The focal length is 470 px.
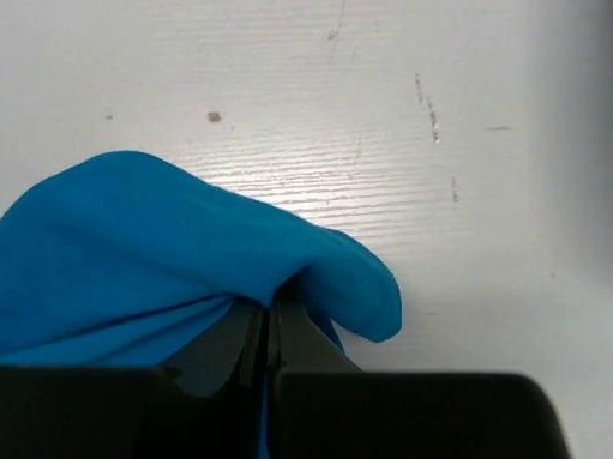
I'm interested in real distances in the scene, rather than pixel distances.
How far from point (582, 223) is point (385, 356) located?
11.6cm

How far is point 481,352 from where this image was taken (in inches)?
9.03

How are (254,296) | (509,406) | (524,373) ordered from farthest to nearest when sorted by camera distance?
(524,373)
(254,296)
(509,406)

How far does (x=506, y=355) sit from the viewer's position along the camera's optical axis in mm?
229

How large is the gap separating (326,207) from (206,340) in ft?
0.49

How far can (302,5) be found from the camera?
0.24m

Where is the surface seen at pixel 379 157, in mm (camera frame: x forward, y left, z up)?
(237, -36, 36)

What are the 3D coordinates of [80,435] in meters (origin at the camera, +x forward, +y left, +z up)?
(0.030, 0.015, -0.014)

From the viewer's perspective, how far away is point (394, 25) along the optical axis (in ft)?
0.79

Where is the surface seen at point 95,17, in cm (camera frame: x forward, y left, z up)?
(24.5, 11.2, 11.2)

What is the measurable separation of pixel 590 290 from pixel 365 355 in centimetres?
11.4

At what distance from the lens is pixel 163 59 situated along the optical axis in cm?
24.2

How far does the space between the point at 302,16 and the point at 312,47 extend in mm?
17

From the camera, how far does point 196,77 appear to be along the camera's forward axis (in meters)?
0.24

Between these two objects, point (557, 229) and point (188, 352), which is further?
point (557, 229)

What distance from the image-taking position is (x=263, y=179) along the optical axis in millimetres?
237

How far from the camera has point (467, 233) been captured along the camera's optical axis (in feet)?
0.77

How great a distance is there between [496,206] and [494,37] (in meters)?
0.09

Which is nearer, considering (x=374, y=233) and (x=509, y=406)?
(x=509, y=406)

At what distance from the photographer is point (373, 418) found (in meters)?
0.03

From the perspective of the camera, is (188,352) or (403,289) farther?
(403,289)

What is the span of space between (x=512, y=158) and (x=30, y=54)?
25.6 centimetres

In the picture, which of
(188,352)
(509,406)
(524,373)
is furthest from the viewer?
(524,373)
